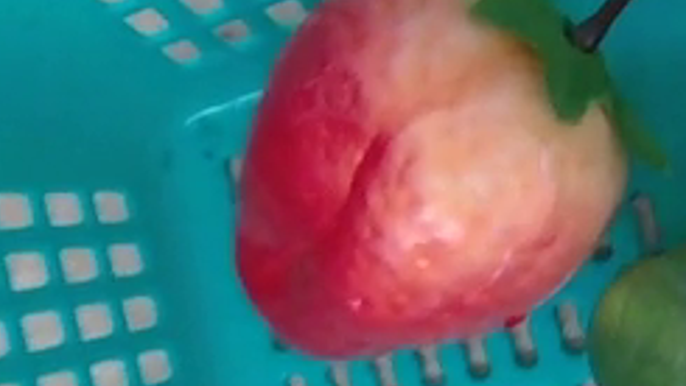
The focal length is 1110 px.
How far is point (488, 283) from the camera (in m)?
0.165
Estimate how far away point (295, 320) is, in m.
0.193
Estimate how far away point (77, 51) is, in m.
0.189
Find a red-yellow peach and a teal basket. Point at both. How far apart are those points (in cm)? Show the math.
Red-yellow peach: at (424, 160), depth ≈ 15.9 cm
Teal basket: at (49, 348), depth ≈ 18.6 cm
Difference across the image ≈ 6.5 cm
Depth difference = 18.6 − 15.9 = 2.7 cm
Straight-line distance = √(difference across the image² + depth difference²) = √(6.5² + 2.7²) = 7.0 cm
